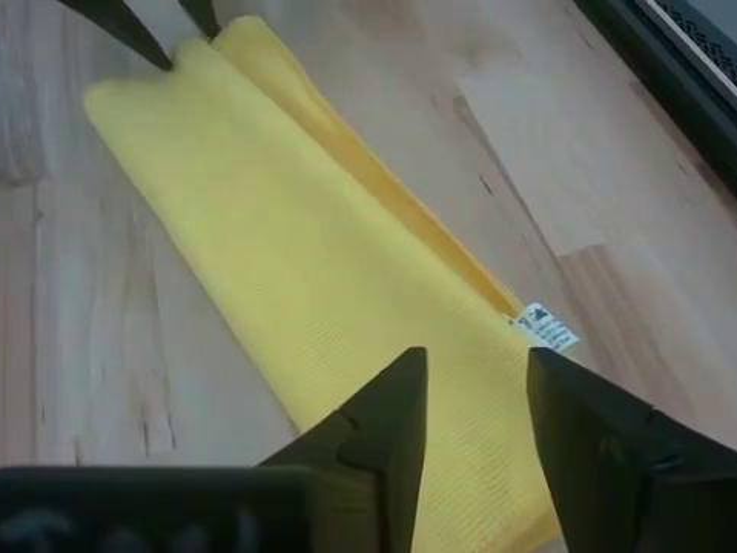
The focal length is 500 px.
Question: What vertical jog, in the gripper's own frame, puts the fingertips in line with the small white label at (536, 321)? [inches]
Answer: In the gripper's frame, the vertical correction needed to align with the small white label at (536, 321) is 1.3 in down.

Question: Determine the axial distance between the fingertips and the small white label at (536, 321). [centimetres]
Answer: About 9.1 cm, forward only.

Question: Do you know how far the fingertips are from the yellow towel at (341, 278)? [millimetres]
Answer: Approximately 118 mm.

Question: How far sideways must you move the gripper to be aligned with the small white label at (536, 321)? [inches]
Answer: For the small white label at (536, 321): 1.3 in to the right.

